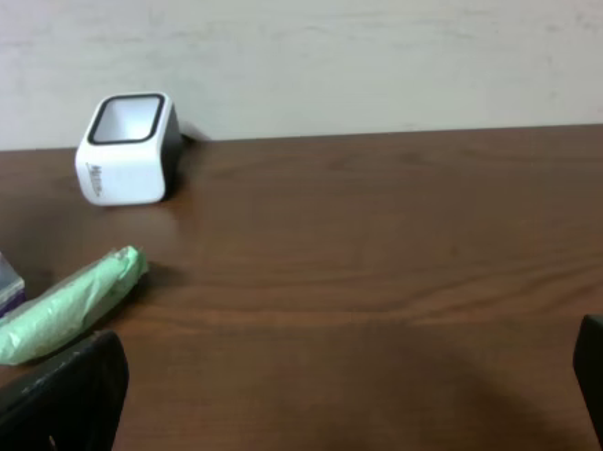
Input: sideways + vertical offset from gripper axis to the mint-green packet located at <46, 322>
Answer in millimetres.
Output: Move 192 millimetres to the left and 120 millimetres down.
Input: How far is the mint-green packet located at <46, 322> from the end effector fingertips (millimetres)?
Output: 275 millimetres in a straight line.
